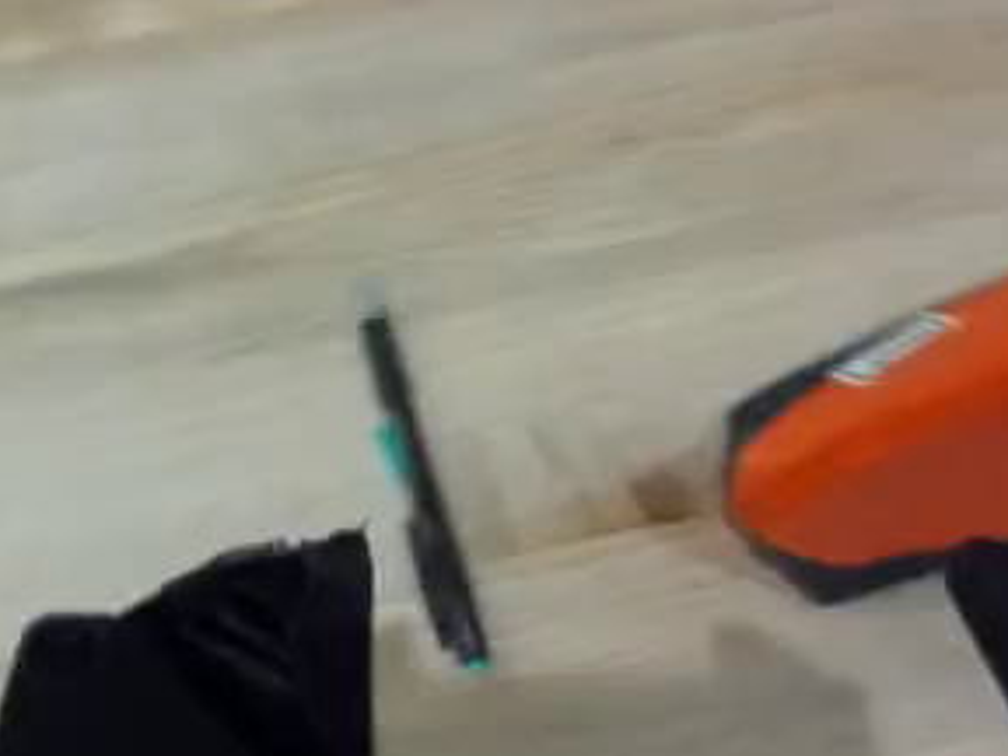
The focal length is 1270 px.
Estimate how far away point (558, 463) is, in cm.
45.2
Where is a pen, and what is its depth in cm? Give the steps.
Position in the image: (442, 579)
Opposite edges: (367, 311), (470, 671)
Span in pixels = sqrt((470 - 367)^2 + (671 - 311)^2) = 374 px
Actual span: about 13.3 cm
Distance from the camera = focal length * actual span / span in pixels = 1270 * 13.3 / 374 = 45.2 cm
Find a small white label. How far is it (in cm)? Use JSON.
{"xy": [901, 341], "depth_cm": 41.3}
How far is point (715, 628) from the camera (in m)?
0.435
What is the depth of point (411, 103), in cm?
48.7
